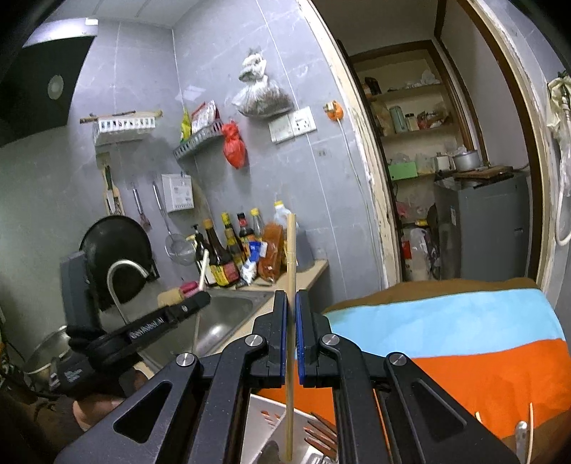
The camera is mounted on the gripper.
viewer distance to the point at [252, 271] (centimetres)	79.1
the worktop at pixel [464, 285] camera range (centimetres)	34.3
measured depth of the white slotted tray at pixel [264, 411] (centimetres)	17.4
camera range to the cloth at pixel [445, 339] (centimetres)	25.8
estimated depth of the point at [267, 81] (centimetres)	62.6
